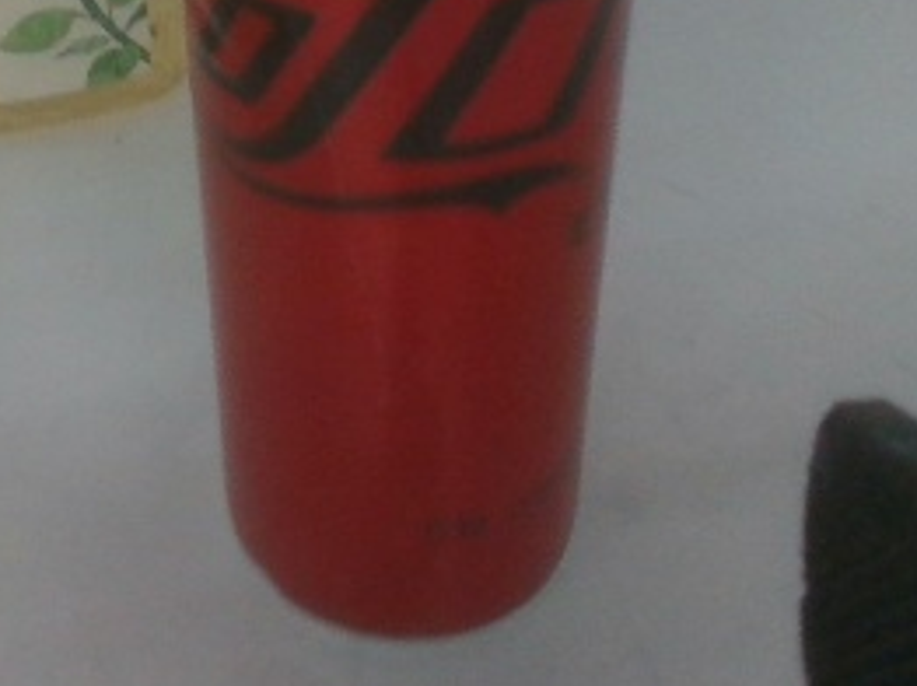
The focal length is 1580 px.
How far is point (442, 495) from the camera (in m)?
0.22
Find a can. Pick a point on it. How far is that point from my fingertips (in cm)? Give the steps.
Where the fingertips would meet: pixel (321, 543), depth ≈ 11.9 cm
Can: pixel (414, 75), depth ≈ 17.7 cm
Ahead = object depth − fingertip depth = 17.7 − 11.9 = 5.8 cm
Right of the fingertips ≈ 1.2 cm
Down from the fingertips ≈ -3.7 cm
Distance = √(ahead² + right² + down²) = √(5.8² + 1.2² + (-3.7)²) = 7.0 cm
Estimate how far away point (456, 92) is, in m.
0.18
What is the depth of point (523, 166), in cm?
18.8
